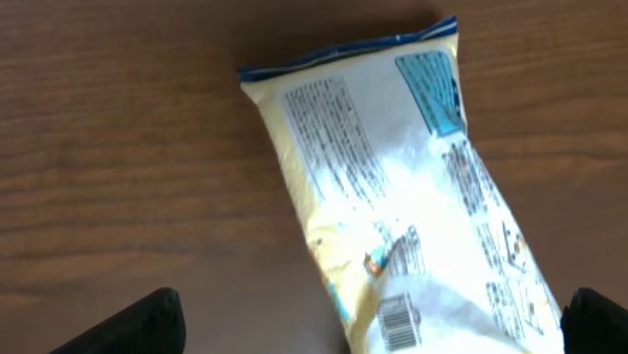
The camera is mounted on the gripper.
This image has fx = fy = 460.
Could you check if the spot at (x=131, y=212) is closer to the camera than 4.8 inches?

no

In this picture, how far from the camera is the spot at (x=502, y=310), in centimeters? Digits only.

23.1

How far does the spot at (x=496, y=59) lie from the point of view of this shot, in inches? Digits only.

11.8

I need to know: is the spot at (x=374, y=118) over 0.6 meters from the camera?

no

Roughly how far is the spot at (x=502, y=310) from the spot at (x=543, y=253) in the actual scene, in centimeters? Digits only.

7.7

